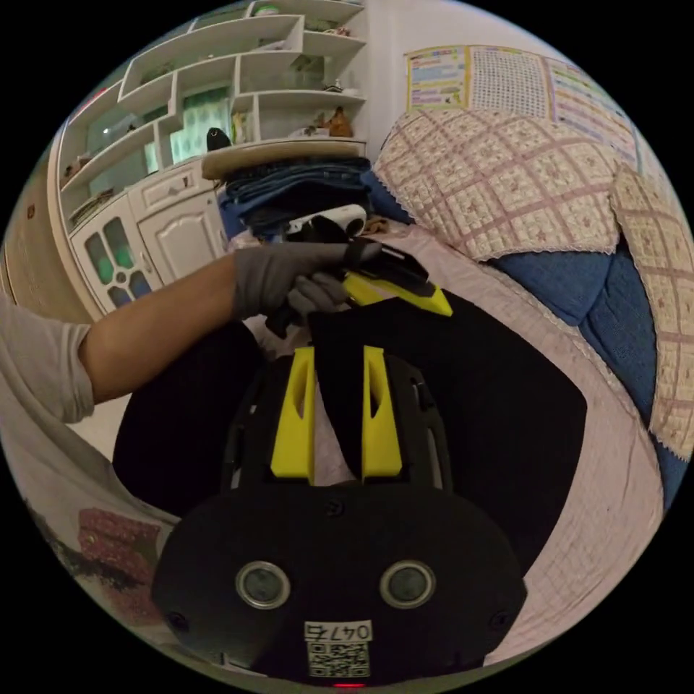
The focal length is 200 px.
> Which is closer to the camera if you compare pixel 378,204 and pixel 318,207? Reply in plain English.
Of pixel 378,204 and pixel 318,207, the camera is closer to pixel 318,207.
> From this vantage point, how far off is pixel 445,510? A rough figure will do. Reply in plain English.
Measured from the camera, pixel 445,510 is 4 centimetres away.
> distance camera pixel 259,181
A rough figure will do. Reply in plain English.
Relative to the camera, pixel 259,181 sits at a depth of 49 centimetres.
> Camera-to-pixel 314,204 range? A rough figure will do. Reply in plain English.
The distance between the lens and pixel 314,204 is 62 centimetres.
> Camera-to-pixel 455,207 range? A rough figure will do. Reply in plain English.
The distance between the camera and pixel 455,207 comes out to 63 centimetres.
